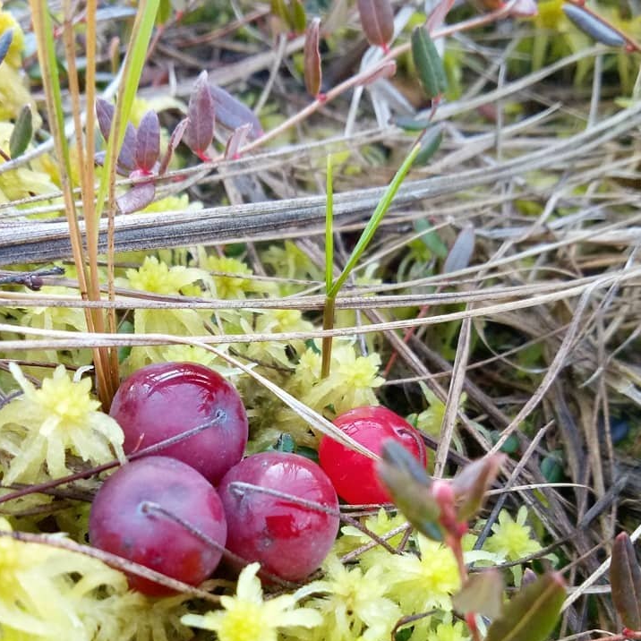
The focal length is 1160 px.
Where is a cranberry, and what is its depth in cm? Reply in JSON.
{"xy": [159, 521], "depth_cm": 9.9}
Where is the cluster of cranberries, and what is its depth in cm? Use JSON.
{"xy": [222, 484], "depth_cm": 10.9}
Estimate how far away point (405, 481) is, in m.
0.090
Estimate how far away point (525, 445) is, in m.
0.142
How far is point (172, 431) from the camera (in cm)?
10.8
